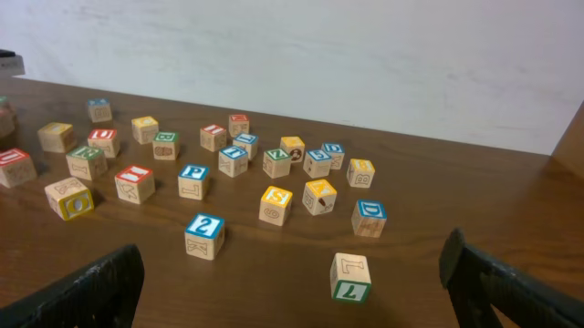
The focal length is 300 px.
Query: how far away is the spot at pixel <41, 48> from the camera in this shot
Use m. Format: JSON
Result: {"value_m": 0.570}
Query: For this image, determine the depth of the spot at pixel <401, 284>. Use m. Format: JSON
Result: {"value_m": 0.298}
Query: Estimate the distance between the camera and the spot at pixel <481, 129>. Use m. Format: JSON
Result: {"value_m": 0.613}
